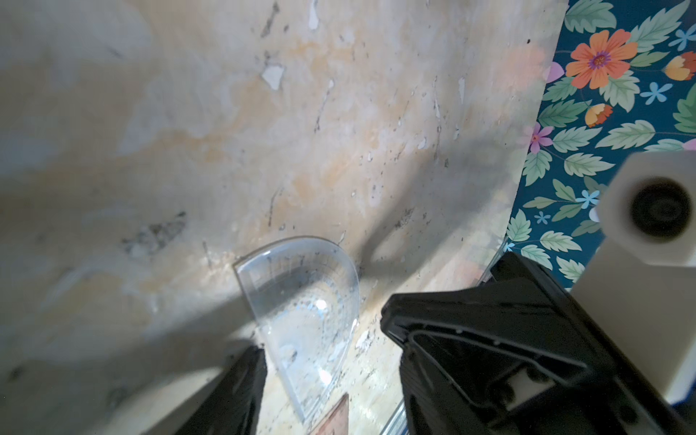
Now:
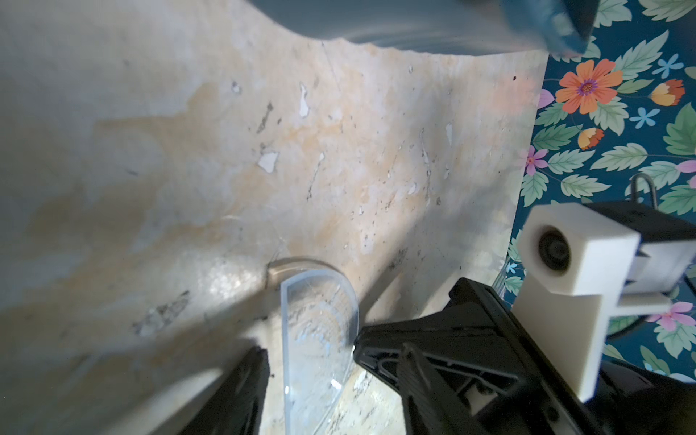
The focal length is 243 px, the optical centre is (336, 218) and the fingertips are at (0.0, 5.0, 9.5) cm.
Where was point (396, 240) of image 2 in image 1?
[403, 198]
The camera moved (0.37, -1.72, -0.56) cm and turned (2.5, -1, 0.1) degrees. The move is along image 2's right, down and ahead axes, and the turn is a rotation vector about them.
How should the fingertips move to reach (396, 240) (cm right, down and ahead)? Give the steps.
Match in image 1: (403, 198)
Lens distortion: small, but non-square pixels can throw off triangulation
Depth ≈ 14.1 cm
Right of the camera = (x - centre x) × depth / focal length = (396 - 336) × 14.1 / 243 = 3.5 cm
Down from the camera = (y - centre y) × depth / focal length = (240 - 218) × 14.1 / 243 = 1.3 cm
From the fingertips = (right, down, depth) - fingertips = (3.5, 1.3, 14.1) - (0.0, 5.0, 9.5) = (3.5, -3.7, 4.6) cm
Would closing now pinch that exact spot? no
